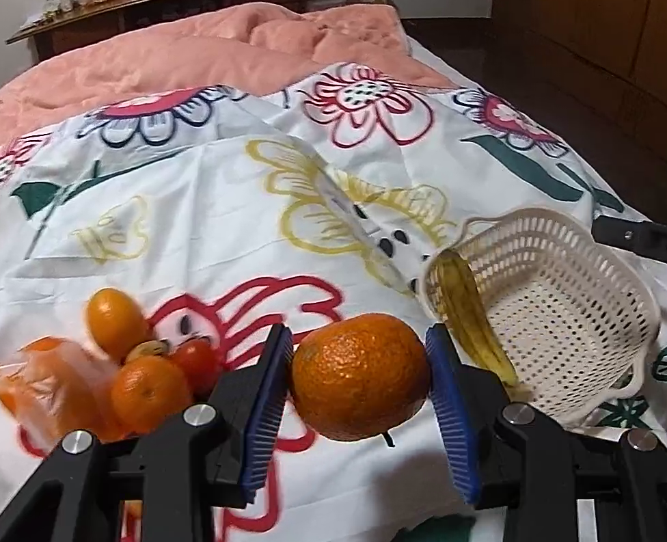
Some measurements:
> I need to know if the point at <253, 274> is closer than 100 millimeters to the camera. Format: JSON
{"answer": false}
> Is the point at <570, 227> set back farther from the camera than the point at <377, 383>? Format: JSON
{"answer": true}
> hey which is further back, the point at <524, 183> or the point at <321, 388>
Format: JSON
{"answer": "point at <524, 183>"}
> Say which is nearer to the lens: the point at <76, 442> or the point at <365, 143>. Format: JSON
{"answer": "point at <76, 442>"}
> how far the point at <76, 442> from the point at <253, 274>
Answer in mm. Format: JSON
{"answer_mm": 189}
